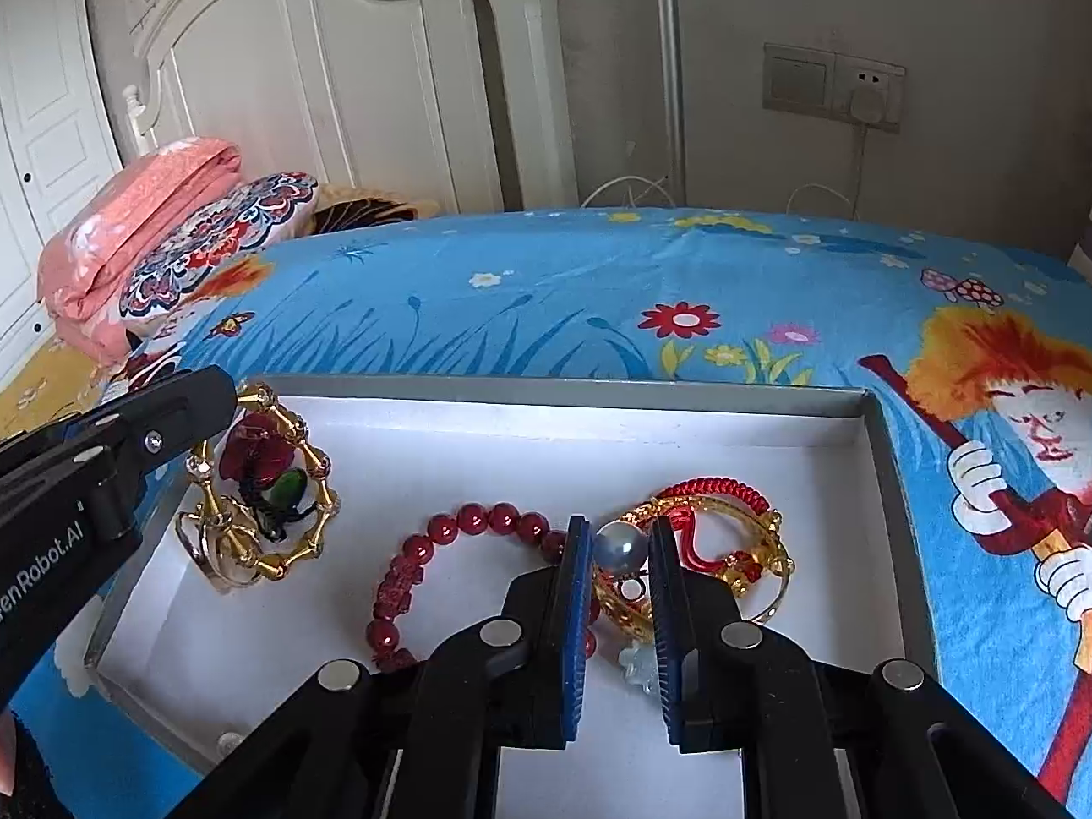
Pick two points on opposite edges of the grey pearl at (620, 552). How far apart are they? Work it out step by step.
Actual size ≈ 1.4 cm
Opposite edges: (620, 521), (620, 577)
Apparent size = 577 − 521 = 56 px
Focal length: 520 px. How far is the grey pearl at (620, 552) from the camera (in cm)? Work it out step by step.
Distance = focal length × actual size ÷ apparent size = 520 × 1.4 ÷ 56 = 13.0 cm
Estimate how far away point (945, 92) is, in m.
0.445
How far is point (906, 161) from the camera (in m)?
0.525
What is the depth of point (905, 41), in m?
0.425
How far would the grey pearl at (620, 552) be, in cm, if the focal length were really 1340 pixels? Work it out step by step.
Distance = focal length × actual size ÷ apparent size = 1340 × 1.4 ÷ 56 = 33.5 cm
